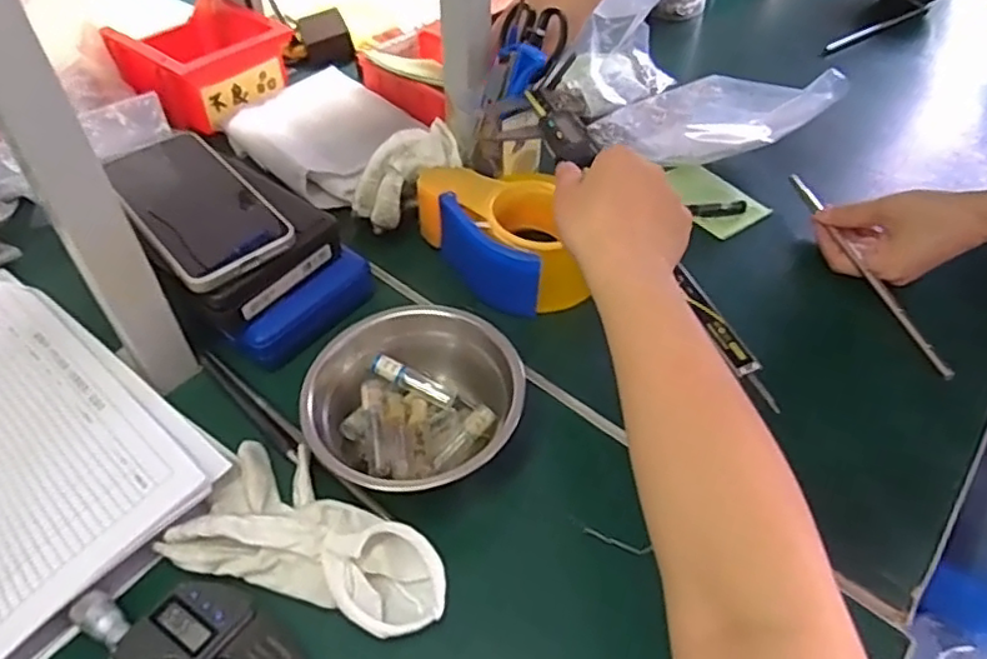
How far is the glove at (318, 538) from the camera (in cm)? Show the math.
Edges: (170, 527), (438, 620)
Actual size: about 15.7 cm
Apparent size = sqrt((438 - 170)^2 + (620 - 527)^2) = 284 px
Focal length: about 710 px
Depth = focal length * actual size / apparent size = 710 * 15.7 / 284 = 39.2 cm
